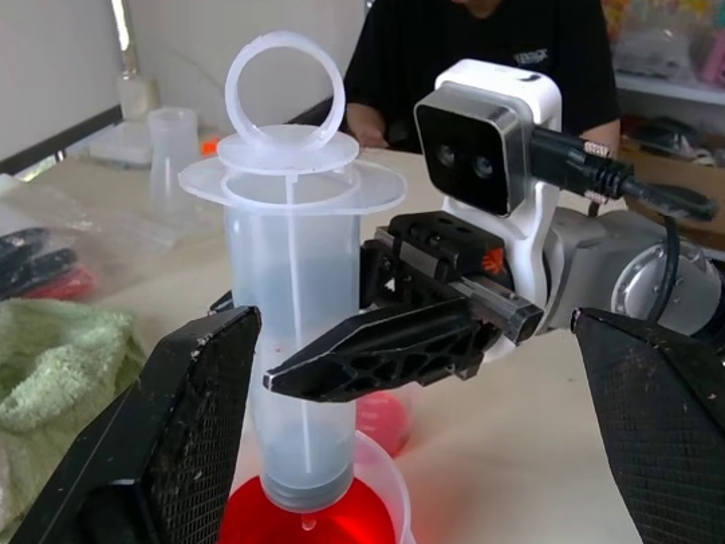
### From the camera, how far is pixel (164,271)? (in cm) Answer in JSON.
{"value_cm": 53.0}

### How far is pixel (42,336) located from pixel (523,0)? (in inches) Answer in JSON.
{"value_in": 37.4}

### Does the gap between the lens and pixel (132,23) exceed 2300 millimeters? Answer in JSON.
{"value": false}

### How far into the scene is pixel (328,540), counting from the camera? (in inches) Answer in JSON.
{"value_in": 11.1}

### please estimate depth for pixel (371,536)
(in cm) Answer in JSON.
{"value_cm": 27.7}

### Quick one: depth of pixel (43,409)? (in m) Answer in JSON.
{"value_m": 0.312}

